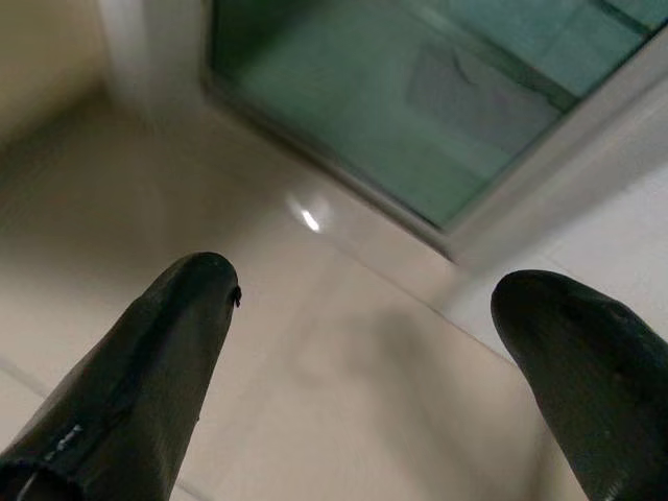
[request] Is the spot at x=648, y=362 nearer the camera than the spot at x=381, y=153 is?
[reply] yes
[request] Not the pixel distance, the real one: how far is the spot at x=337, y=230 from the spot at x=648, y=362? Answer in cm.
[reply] 81
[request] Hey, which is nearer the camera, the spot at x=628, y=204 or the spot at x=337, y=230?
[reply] spot at x=628, y=204
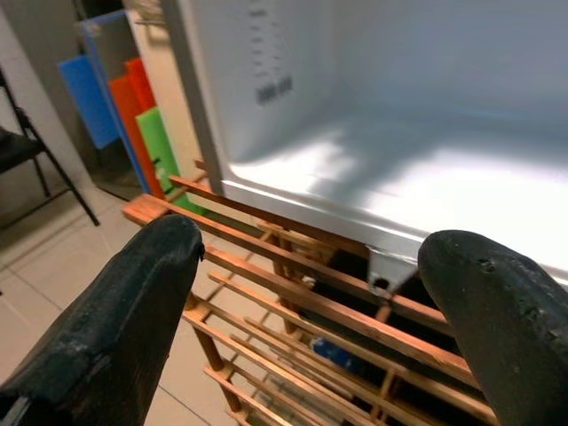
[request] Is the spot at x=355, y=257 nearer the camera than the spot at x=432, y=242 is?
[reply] no
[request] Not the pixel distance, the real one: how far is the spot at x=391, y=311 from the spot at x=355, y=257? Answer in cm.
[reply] 6
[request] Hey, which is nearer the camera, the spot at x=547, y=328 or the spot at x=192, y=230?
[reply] spot at x=547, y=328
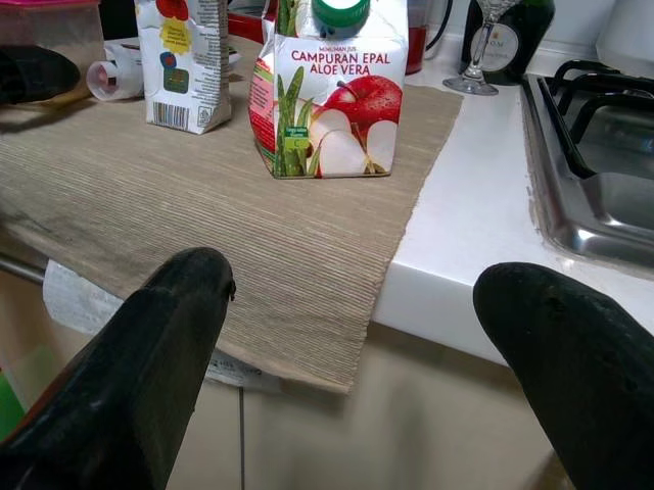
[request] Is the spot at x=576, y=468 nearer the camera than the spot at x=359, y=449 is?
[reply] yes
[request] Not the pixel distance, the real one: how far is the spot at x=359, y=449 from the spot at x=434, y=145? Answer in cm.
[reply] 21
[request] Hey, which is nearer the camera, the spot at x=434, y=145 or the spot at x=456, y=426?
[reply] spot at x=456, y=426
